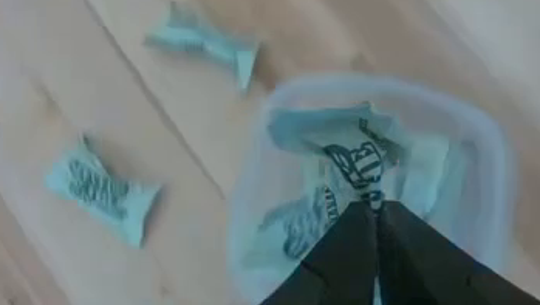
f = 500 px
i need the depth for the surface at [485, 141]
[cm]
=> 19.8 centimetres.
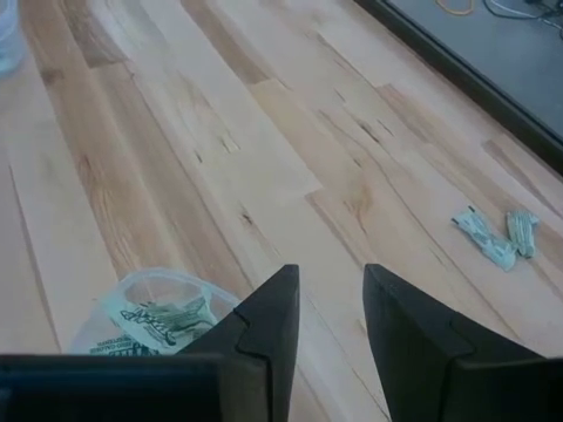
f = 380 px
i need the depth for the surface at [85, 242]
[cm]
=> 28.1 centimetres.
